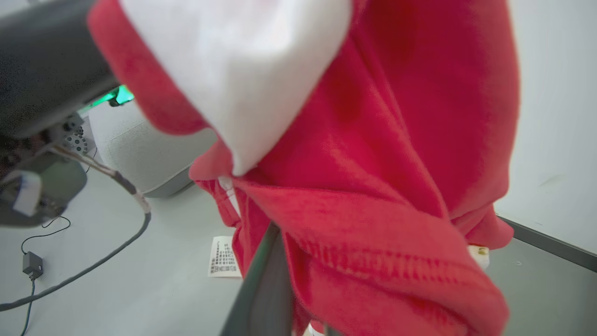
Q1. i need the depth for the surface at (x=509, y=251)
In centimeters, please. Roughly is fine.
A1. Depth: 53 cm.

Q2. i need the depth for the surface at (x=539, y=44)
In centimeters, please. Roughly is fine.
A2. Depth: 31 cm.

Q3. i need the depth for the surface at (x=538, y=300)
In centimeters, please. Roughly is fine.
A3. Depth: 44 cm.

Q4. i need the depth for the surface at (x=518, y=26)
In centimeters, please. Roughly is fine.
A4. Depth: 32 cm.

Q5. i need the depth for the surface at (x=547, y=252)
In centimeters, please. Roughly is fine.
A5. Depth: 46 cm.

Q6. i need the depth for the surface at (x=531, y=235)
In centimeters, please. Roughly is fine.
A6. Depth: 47 cm.

